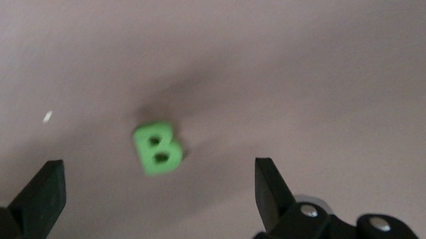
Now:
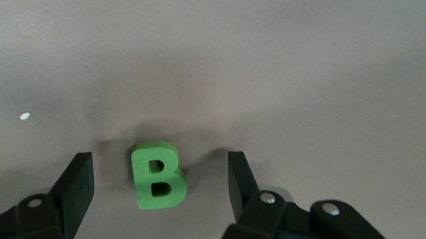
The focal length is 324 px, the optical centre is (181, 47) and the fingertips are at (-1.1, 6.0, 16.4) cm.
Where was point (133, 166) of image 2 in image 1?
[136, 142]
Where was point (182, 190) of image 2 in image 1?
[178, 156]
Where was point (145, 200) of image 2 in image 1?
[148, 169]
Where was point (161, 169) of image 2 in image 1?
[159, 142]
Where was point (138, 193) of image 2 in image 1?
[142, 164]
